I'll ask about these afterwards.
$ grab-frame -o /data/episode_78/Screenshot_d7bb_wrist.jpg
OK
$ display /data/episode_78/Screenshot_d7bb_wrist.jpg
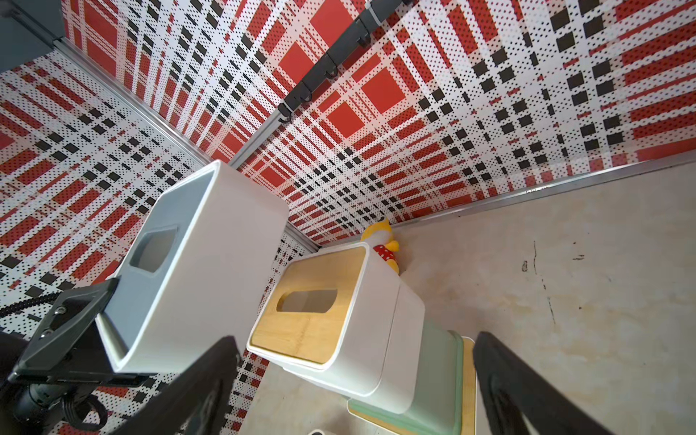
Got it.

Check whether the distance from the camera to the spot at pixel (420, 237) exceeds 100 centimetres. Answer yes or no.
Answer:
No
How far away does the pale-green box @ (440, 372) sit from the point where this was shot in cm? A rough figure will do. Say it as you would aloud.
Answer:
Thirty centimetres
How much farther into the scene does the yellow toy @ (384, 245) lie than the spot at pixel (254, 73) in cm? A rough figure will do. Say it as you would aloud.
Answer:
Twelve centimetres
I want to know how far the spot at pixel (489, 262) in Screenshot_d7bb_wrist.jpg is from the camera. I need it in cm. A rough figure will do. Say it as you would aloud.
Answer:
Fifty centimetres
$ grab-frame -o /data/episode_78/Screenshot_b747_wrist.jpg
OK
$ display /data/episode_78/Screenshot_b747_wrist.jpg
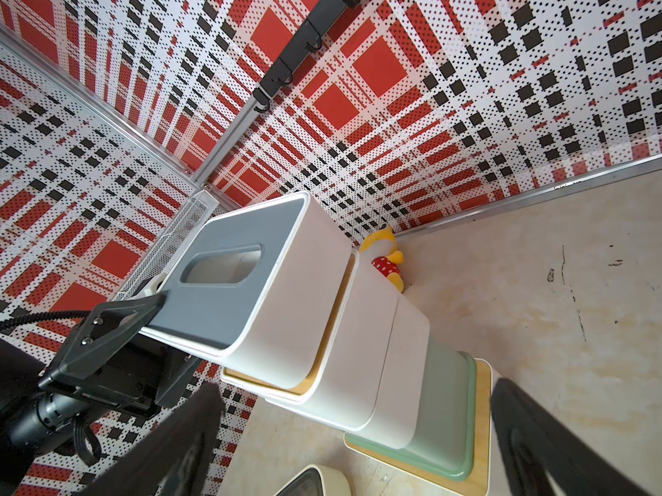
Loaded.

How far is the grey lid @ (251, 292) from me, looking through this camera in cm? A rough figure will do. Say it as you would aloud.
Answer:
Eighteen centimetres
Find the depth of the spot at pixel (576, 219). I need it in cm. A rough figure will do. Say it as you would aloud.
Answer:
Forty-two centimetres
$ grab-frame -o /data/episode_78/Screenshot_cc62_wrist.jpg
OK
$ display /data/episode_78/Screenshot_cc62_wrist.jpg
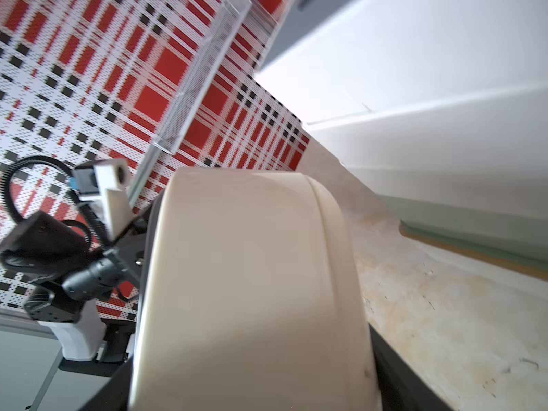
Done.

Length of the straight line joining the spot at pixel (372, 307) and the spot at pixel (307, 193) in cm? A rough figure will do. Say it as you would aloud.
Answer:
Forty-one centimetres
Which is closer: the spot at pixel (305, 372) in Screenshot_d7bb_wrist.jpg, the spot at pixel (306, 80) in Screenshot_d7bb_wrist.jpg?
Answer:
The spot at pixel (305, 372) in Screenshot_d7bb_wrist.jpg
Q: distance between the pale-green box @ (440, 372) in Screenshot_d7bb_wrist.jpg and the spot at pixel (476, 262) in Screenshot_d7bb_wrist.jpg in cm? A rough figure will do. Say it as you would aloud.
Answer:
Twenty-eight centimetres
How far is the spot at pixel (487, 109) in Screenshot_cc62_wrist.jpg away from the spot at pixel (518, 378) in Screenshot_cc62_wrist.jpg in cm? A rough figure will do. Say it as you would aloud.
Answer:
Thirty-two centimetres
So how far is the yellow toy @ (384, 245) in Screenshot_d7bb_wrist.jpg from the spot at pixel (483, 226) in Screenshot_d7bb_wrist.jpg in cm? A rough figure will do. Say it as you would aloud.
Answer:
Twenty-five centimetres
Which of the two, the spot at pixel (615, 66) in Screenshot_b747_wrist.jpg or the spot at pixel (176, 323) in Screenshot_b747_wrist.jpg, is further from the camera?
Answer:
The spot at pixel (615, 66) in Screenshot_b747_wrist.jpg
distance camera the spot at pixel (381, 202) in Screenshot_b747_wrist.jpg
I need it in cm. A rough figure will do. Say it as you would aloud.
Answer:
Seventy-three centimetres
